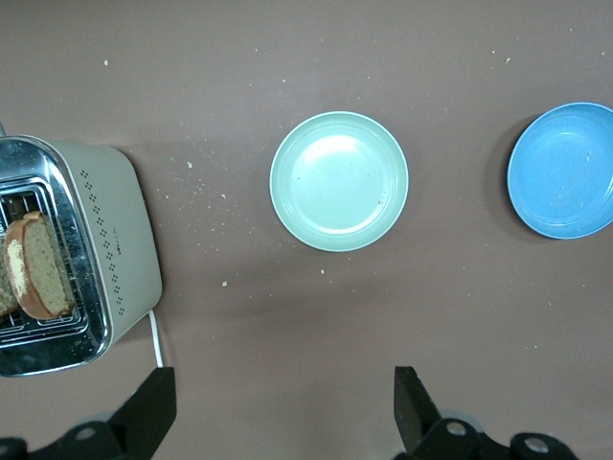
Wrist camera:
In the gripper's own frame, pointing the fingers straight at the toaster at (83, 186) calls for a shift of 22.6 centimetres to the left and 9.2 centimetres up.
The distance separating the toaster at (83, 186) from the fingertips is 33.4 centimetres.
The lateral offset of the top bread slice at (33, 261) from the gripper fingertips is 24.4 centimetres to the left.
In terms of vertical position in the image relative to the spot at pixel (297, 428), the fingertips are further up.
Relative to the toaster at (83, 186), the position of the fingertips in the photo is lower.
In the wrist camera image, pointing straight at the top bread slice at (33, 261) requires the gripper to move up.
